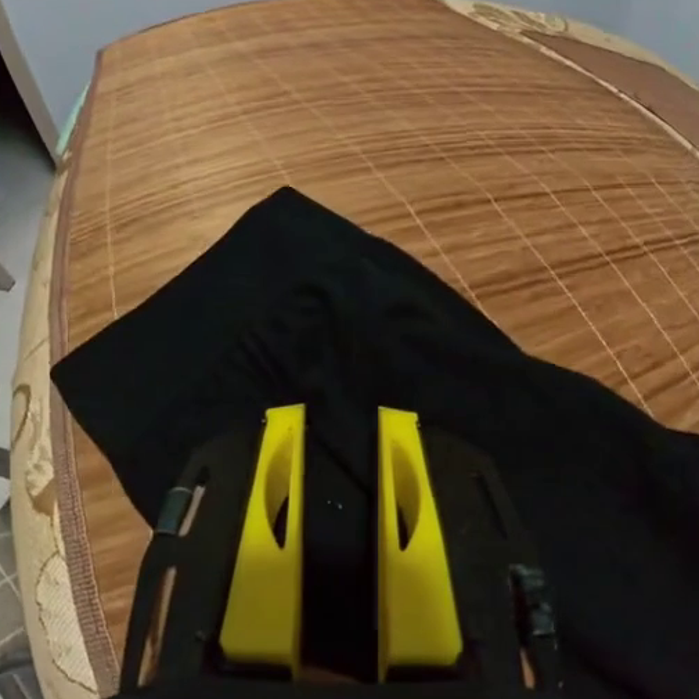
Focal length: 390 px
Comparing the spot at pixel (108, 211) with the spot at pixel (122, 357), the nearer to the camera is the spot at pixel (122, 357).
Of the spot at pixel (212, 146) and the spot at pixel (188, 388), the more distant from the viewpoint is the spot at pixel (212, 146).
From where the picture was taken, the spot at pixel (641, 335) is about 0.263 m away.
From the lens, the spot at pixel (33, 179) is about 1.597 m away.
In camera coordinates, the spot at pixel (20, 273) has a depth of 1.230 m.
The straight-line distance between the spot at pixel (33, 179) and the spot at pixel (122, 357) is 2.254 m.
